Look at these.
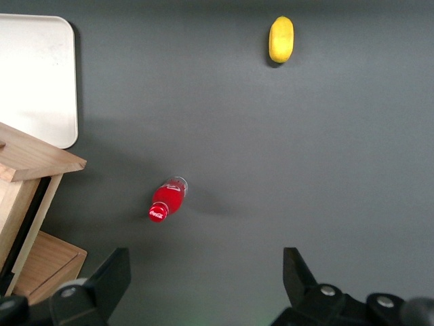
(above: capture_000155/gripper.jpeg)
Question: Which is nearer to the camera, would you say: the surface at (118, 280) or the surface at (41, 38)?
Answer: The surface at (118, 280).

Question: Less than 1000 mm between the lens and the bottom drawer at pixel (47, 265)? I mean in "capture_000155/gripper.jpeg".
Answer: Yes.

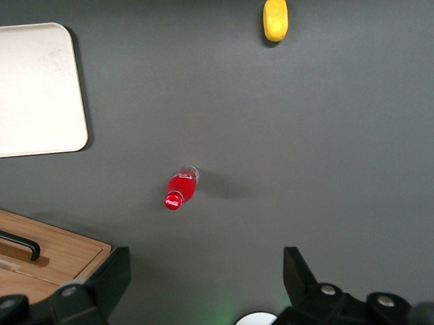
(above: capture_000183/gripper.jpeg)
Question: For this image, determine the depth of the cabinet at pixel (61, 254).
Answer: Approx. 552 mm.

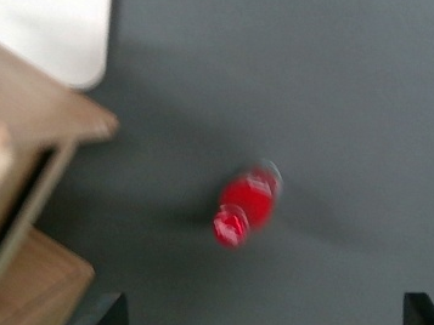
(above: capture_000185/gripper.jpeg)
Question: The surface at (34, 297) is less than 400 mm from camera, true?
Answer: No.

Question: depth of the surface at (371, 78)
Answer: Approx. 542 mm.

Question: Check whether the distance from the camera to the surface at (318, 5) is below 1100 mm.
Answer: Yes.

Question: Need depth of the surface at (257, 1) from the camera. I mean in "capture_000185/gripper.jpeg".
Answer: Approx. 556 mm.

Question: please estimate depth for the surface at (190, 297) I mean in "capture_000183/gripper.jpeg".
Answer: Approx. 662 mm.

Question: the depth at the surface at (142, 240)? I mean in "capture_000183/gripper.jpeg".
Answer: Approx. 635 mm.

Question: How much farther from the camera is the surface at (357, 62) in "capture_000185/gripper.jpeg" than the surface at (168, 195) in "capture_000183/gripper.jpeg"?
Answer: 100 mm.

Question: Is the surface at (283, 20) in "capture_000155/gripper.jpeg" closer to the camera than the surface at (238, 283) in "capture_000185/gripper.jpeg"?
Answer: Yes.

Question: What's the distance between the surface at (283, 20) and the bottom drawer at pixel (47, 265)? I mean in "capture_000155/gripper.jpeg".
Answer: Approx. 689 mm.

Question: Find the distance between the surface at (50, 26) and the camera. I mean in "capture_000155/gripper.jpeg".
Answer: Approx. 543 mm.

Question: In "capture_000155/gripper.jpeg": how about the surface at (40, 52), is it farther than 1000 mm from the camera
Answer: No.

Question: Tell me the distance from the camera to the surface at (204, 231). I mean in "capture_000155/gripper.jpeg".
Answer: Approx. 608 mm.

